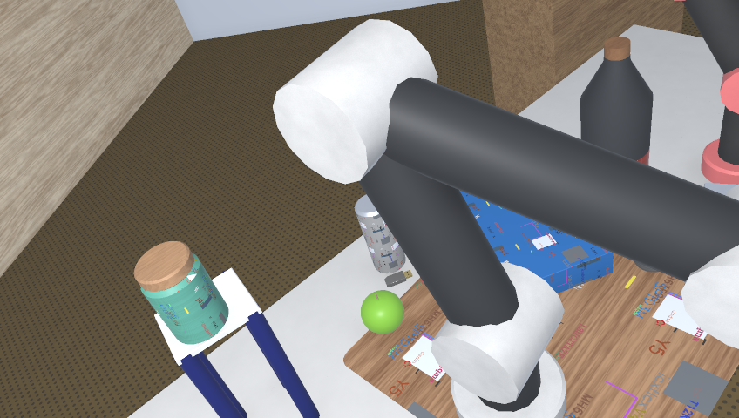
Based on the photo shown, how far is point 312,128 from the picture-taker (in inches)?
20.75

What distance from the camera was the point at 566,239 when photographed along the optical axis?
87.5 centimetres

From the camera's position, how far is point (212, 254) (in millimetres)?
2581

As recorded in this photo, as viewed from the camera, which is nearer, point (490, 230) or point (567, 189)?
point (567, 189)

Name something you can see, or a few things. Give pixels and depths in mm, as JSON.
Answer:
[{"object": "plug", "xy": [397, 278], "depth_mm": 951}, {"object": "can", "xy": [379, 238], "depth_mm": 918}, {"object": "jar", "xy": [181, 292], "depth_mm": 593}]

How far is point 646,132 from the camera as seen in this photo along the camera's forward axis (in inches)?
30.79

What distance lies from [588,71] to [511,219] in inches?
20.01

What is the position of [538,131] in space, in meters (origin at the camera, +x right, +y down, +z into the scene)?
(0.144, -0.066, 0.514)

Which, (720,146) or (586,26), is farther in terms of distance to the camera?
(586,26)

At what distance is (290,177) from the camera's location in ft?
9.404

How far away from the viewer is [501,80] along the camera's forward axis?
1.995 meters

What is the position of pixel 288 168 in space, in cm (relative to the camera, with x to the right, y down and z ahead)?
(-39.4, -19.6, 292.6)

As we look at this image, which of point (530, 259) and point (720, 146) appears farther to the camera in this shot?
point (720, 146)

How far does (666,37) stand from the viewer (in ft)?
4.229

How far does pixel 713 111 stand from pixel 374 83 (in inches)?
32.77

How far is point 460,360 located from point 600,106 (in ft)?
1.208

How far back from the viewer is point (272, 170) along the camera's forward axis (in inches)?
116.06

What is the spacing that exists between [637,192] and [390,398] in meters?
0.452
